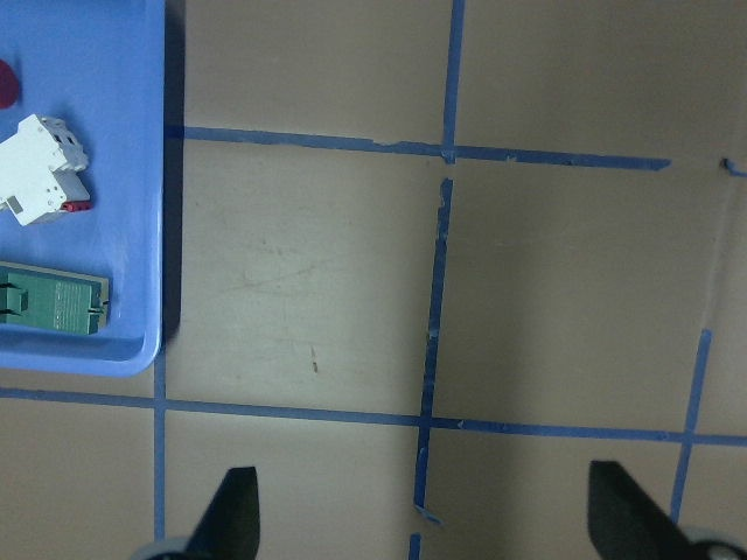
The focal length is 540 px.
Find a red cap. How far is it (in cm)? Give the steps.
Pixel: (6, 82)
Endpoints: (10, 67), (10, 106)
Size in the image = 106 − 67 = 39 px
True size ≈ 3.3 cm
Distance = focal length × true size ÷ size in the image = 540 × 3.3 ÷ 39 = 45.7 cm
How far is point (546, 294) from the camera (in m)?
0.47
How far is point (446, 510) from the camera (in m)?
0.50
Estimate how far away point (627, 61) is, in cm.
44.0
